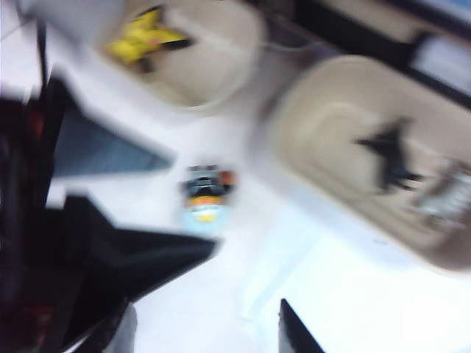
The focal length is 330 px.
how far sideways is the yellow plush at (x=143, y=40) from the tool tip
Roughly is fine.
About 0.10 metres left.
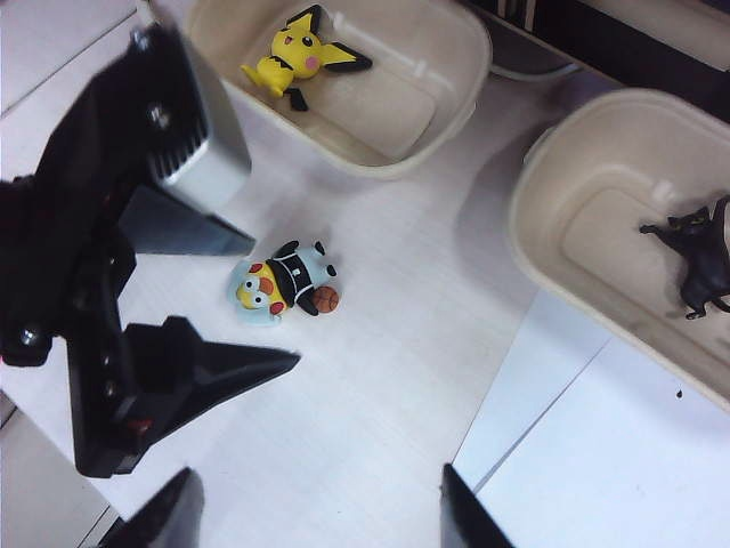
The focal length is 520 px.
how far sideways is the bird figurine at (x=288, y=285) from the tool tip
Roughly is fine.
About 0.04 metres left.
